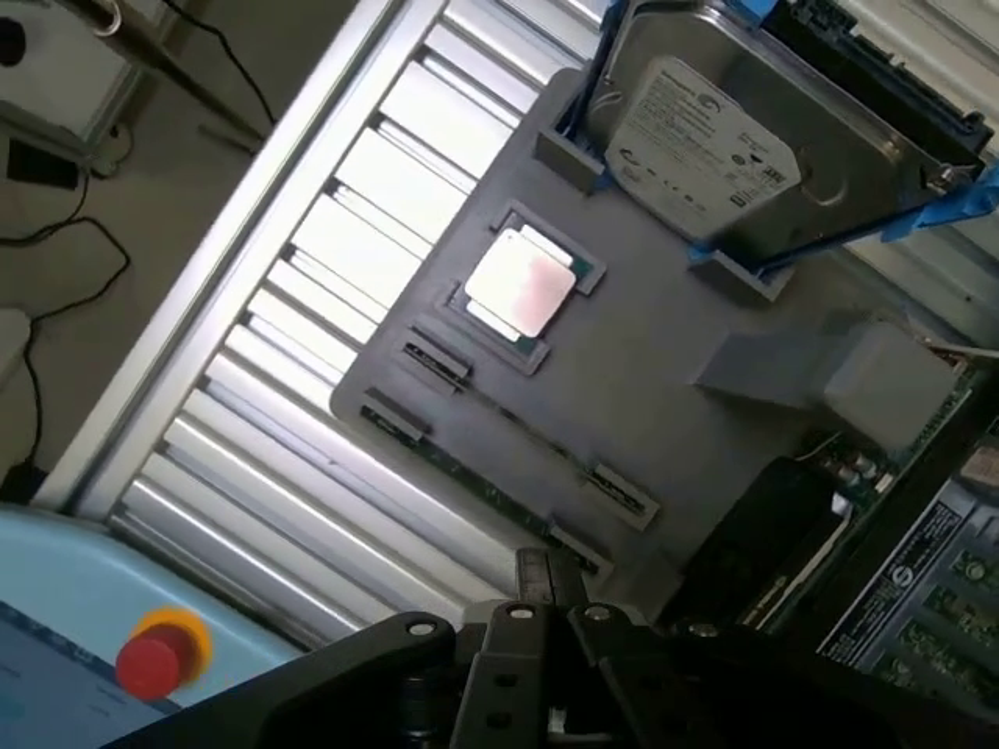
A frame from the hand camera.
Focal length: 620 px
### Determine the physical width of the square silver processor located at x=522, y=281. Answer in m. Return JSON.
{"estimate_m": 0.042}

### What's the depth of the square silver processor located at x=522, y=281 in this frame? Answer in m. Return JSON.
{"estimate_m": 0.289}

